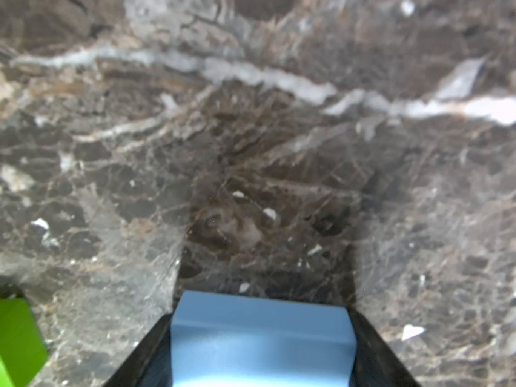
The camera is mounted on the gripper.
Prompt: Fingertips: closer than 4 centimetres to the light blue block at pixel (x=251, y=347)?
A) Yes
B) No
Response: A

